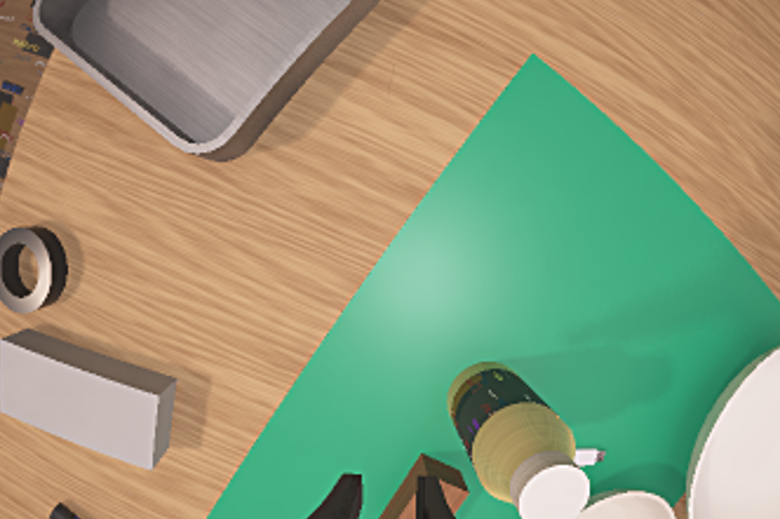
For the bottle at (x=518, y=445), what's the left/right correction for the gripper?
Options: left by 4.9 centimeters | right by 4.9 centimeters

right by 4.9 centimeters

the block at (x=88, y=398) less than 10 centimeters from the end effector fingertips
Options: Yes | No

No

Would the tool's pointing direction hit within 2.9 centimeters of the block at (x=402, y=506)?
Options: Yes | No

No

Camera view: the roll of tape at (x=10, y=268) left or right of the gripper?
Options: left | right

left

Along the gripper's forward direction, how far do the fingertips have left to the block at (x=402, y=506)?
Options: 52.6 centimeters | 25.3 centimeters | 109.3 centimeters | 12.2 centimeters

12.2 centimeters

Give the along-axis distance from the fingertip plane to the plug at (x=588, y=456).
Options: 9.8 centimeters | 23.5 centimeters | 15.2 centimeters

15.2 centimeters

